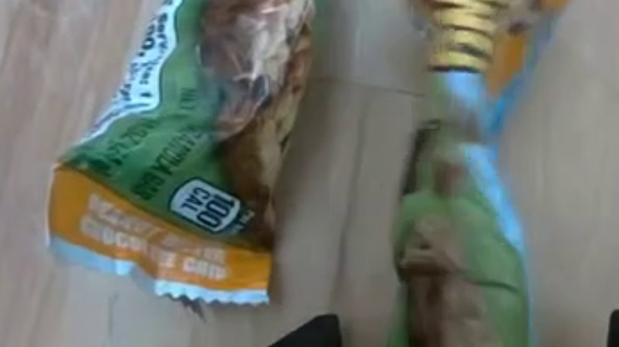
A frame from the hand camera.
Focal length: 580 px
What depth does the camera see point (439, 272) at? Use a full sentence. The range from the camera to point (439, 272) is 3.4 inches.
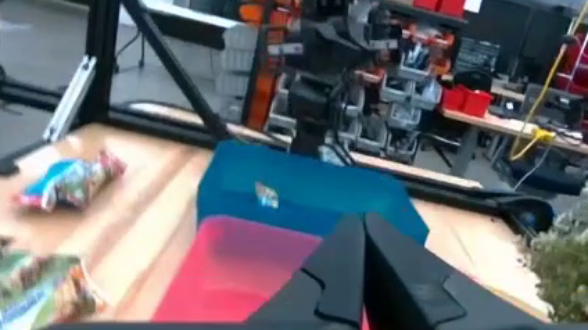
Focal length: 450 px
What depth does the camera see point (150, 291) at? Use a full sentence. The range from the camera to point (150, 291) is 15.9 inches.
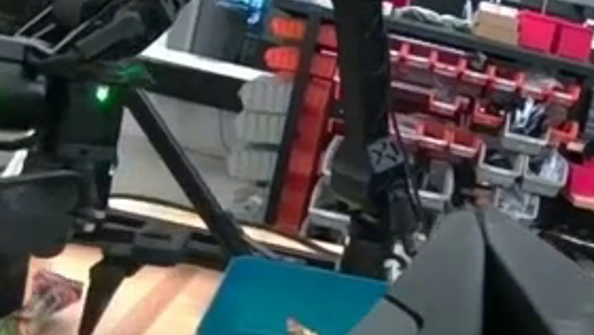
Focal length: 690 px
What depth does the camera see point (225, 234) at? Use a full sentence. The range from the camera to point (225, 234) is 30.8 inches.
